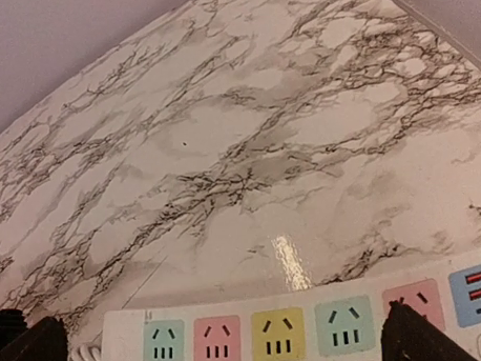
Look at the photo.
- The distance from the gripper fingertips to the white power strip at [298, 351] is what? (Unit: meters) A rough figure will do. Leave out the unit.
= 0.13
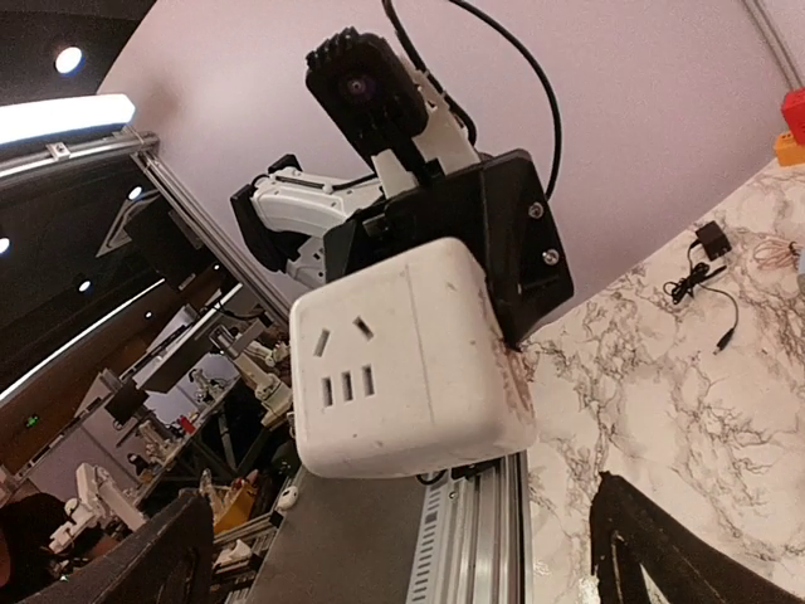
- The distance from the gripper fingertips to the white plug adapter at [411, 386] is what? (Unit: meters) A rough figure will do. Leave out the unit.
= 0.03
